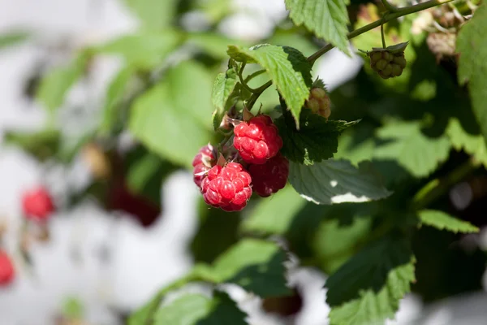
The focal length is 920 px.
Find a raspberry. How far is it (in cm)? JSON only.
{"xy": [227, 187], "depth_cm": 34.0}
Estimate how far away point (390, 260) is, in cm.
44.1
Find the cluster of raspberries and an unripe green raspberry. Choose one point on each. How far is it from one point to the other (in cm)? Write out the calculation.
Cluster of raspberries: pixel (243, 166), depth ~ 35.4 cm
Unripe green raspberry: pixel (388, 60), depth ~ 33.5 cm
Offset in the image plane ~ 6.5 cm
Depth offset = 35.4 - 33.5 = 1.9 cm
Straight-line distance = sqrt(offset in the image plane**2 + depth offset**2) = sqrt(6.5**2 + 1.9**2) = 6.8 cm
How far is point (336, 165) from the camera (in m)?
0.388
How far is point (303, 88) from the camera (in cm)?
32.6
